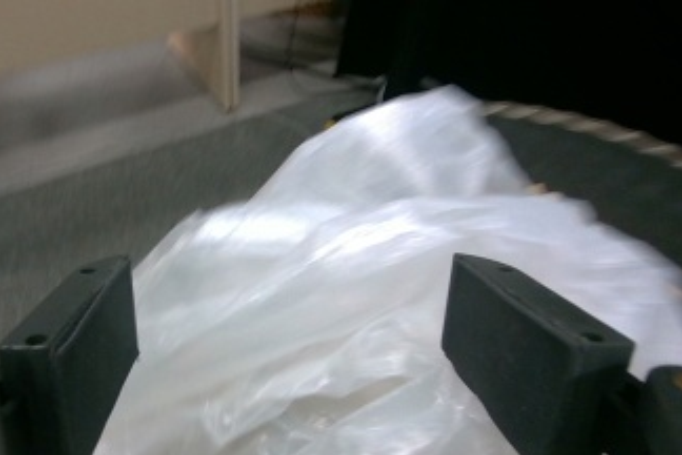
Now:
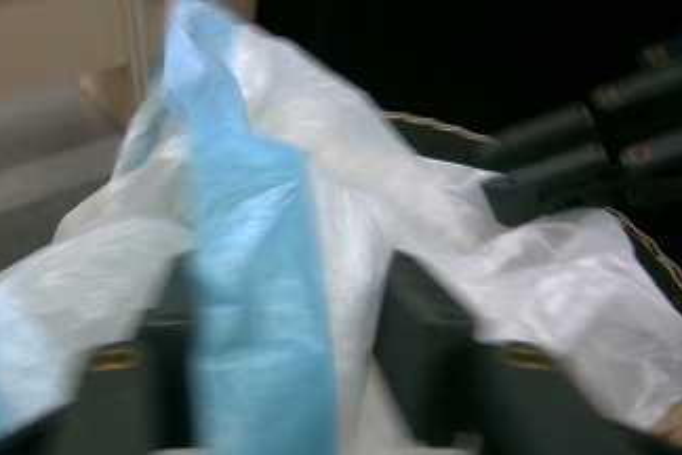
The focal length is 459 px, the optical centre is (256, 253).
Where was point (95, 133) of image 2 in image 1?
[180, 93]
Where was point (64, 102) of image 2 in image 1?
[152, 60]
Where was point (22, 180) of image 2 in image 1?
[110, 136]
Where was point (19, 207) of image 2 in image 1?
[107, 163]
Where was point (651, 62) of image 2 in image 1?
moved
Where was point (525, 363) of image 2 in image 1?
on the gripper
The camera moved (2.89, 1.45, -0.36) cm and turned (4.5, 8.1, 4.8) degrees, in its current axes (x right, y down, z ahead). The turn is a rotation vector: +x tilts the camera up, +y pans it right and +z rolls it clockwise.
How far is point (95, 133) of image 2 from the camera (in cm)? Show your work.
Same point in image 1: (180, 93)
Lens distortion: small
Without the rotation = (180, 93) rotated by (-4.5, -8.1, -4.8) degrees = (102, 137)
Shift in x = 102 - 95 = 7 px, too small to triangulate
Estimated depth ≈ 176.2 cm
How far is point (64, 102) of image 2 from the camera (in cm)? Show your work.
Same point in image 1: (152, 60)
Lens distortion: small
Without the rotation = (152, 60) rotated by (-4.5, -8.1, -4.8) degrees = (70, 106)
Shift in x = 70 - 64 = 6 px, too small to triangulate
Estimated depth ≈ 190.8 cm
